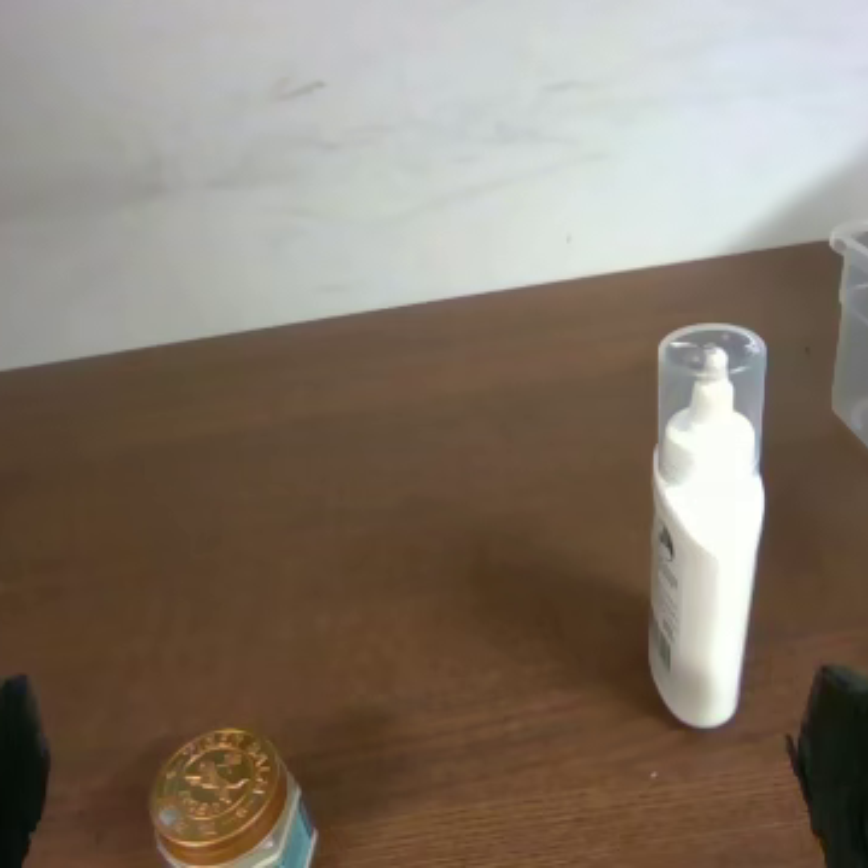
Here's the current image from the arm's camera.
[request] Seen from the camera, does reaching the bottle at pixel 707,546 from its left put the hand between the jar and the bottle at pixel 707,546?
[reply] yes
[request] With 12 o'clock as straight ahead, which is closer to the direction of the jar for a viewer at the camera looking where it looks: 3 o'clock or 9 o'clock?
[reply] 9 o'clock
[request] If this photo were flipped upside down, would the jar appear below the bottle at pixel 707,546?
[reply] no
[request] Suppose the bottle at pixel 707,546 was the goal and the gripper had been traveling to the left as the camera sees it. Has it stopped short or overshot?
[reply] overshot
